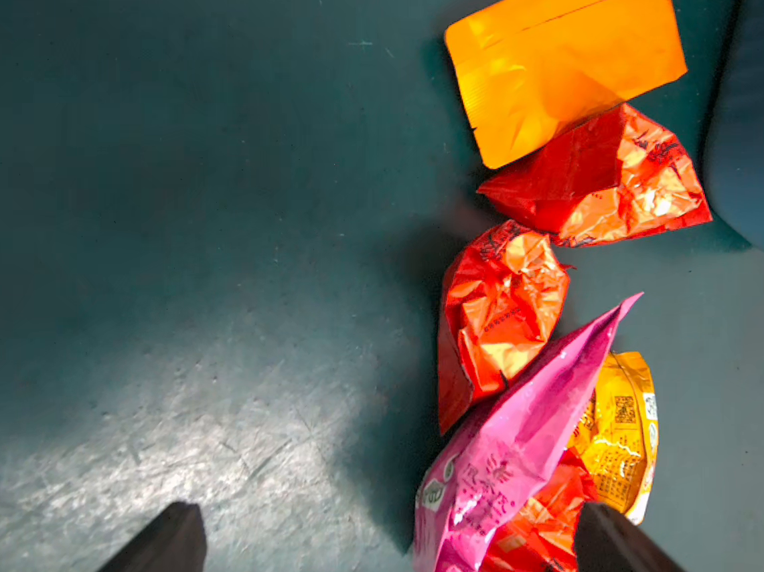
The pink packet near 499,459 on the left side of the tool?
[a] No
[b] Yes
[a] No
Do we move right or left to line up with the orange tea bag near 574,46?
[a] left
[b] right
[b] right
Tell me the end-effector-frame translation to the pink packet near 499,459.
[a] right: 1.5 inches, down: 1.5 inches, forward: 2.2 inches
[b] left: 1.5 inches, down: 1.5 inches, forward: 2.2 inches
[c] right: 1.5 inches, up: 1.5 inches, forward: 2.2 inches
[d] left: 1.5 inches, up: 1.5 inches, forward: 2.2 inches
[a] right: 1.5 inches, down: 1.5 inches, forward: 2.2 inches
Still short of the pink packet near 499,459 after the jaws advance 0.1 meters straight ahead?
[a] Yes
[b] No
[b] No
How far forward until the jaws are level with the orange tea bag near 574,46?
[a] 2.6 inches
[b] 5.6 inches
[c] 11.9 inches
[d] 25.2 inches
[b] 5.6 inches
